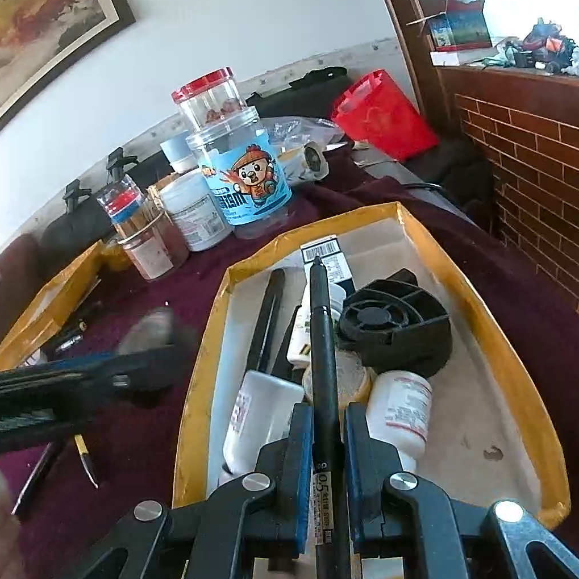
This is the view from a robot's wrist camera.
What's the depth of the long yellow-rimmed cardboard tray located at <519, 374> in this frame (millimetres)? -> Roughly 144 millimetres
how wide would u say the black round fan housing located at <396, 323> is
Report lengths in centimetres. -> Roughly 7.2 centimetres
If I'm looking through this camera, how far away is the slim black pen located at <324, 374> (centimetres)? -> Roughly 12.1 centimetres
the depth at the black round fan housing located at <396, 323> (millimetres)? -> Roughly 198 millimetres
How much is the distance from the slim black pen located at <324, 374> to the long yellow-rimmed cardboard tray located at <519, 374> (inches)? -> Roughly 3.7 inches
